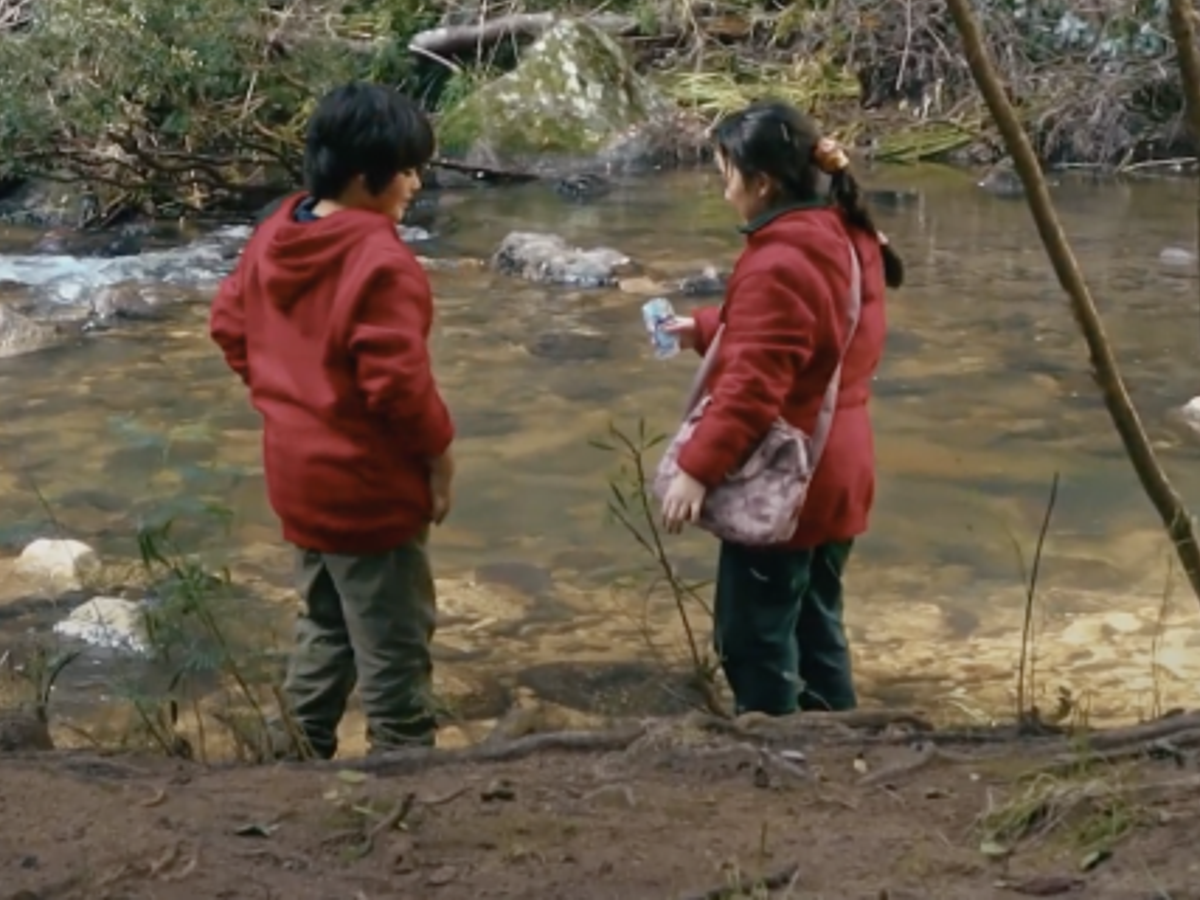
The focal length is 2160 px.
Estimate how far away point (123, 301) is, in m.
10.391
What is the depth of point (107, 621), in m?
5.639
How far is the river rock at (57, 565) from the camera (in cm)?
630.5
